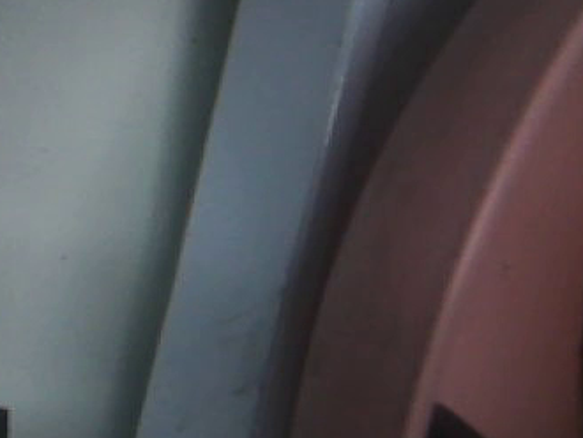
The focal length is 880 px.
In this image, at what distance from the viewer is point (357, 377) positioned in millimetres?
116

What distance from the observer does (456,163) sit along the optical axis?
11.8 centimetres

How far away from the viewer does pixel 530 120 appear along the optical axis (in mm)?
110

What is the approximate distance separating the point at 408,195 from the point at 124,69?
0.070 metres

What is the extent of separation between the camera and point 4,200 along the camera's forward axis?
0.513 ft

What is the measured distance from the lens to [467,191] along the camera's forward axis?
4.46 inches

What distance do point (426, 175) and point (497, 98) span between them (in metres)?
0.013

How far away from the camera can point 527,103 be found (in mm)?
111

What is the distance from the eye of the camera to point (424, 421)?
104mm

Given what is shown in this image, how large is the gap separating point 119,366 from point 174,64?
0.062 m

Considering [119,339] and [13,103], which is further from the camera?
[119,339]

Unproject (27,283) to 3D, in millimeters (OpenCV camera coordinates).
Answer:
(-50, 12, 162)

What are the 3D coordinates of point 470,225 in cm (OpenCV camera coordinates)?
(2.1, 0.1, 10.9)

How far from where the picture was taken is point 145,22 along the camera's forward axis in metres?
0.170

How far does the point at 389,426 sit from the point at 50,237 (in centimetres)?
8.5

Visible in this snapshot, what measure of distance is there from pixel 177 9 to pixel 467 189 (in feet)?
0.275

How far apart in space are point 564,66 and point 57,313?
102 millimetres

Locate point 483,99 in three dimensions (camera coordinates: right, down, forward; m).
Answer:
(0.025, -0.016, 0.120)

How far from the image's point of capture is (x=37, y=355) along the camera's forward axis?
16.5cm
